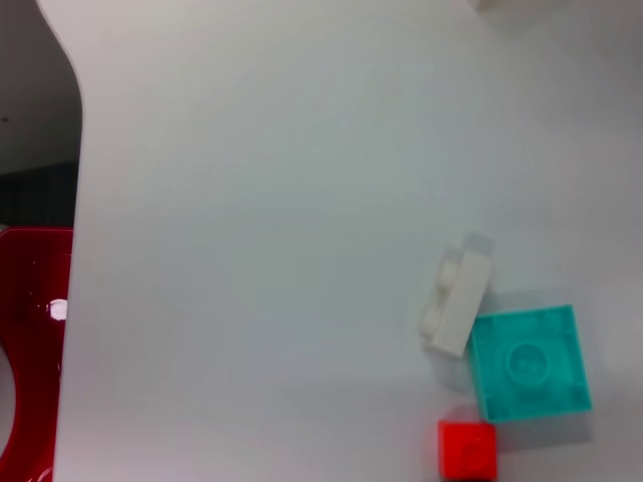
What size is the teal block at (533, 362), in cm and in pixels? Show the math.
Actual span ≈ 3.3 cm
Edges: (471, 372), (582, 356)
Span in the image = √((582 − 471)² + (372 − 356)²) = 112 px
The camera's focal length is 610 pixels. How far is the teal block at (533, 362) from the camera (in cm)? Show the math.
Distance from the camera = focal length × actual span ÷ span in the image = 610 × 3.3 ÷ 112 = 18.0 cm
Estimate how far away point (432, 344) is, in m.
0.185
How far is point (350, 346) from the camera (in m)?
0.194
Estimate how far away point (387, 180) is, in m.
0.204
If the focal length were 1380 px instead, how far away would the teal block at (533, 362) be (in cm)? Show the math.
Distance from the camera = focal length × actual span ÷ span in the image = 1380 × 3.3 ÷ 112 = 40.7 cm
